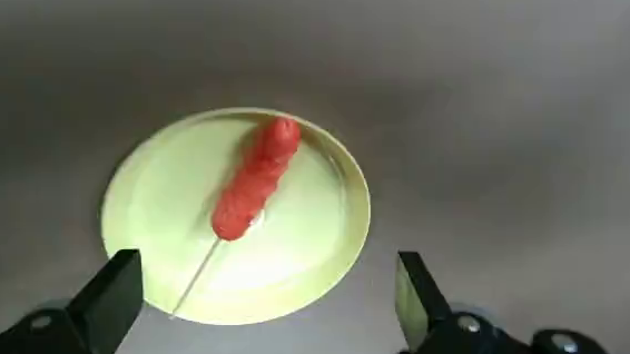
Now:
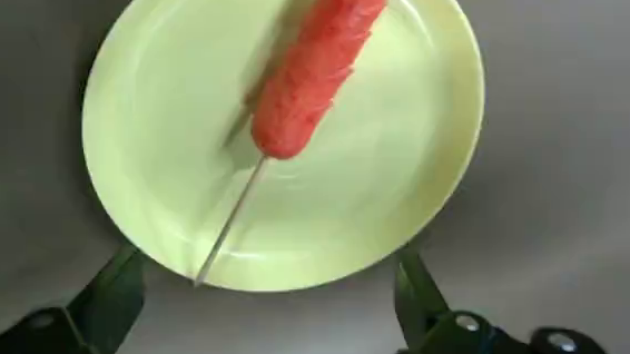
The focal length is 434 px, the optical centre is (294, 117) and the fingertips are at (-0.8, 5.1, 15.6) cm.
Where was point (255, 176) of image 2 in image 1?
[214, 249]
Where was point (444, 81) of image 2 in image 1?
[347, 191]
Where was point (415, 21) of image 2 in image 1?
[326, 154]
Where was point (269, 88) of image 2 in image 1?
[221, 199]
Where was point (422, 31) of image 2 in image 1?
[330, 161]
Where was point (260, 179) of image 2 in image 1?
[218, 248]
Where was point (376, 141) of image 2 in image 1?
[304, 224]
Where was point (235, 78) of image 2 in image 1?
[204, 186]
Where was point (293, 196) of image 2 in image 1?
[242, 259]
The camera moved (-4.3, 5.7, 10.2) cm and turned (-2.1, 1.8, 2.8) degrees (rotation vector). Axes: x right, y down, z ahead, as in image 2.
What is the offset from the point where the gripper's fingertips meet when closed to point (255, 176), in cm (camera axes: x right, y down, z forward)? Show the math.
Same point in image 1: (214, 249)
Lens distortion: small
Without the rotation = (214, 249) rotated by (2.1, -1.8, -2.8) degrees = (207, 237)
Shift in y = 237 - 176 = 61 px
Pixels from centre = 237 - 117 = 120 px
Depth = (focal length × move down - pixels from centre × move ahead) / shift = (434 × 5.7 - 120 × 10.2) / 61 = (2473.8 - 1224) / 61 = 1249.8 / 61 = 20.5 cm
Right of the camera = (x - centre x) × depth / focal length = (255 - 294) × 20.5 / 434 = -1.8 cm
Down from the camera = (y - centre y) × depth / focal length = (176 - 117) × 20.5 / 434 = 2.8 cm
From the fingertips = (right, down, depth) - fingertips = (-1.8, 2.8, 20.5) - (-0.8, 5.1, 15.6) = (-1.0, -2.3, 4.9) cm
Between the fingers? no
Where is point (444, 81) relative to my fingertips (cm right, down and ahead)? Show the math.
Same point in image 1: (347, 191)
Lens distortion: small
Without the rotation = (347, 191) rotated by (2.1, -1.8, -2.8) degrees = (336, 172)
Shift in x = 336 - 444 = -108 px
Pixels from centre = 336 - 294 = 42 px
Depth = (focal length × move right - pixels from centre × move ahead) / shift = (434 × (-4.3) - 42 × 10.2) / (-108) = (-1866.2 - 428.4) / (-108) = -2294.6 / (-108) = 21.2 cm
Right of the camera = (x - centre x) × depth / focal length = (444 - 294) × 21.2 / 434 = 7.3 cm
Down from the camera = (y - centre y) × depth / focal length = (81 - 117) × 21.2 / 434 = -1.8 cm
From the fingertips = (right, down, depth) - fingertips = (7.3, -1.8, 21.2) - (-0.8, 5.1, 15.6) = (8.1, -6.9, 5.6) cm
Between the fingers? no
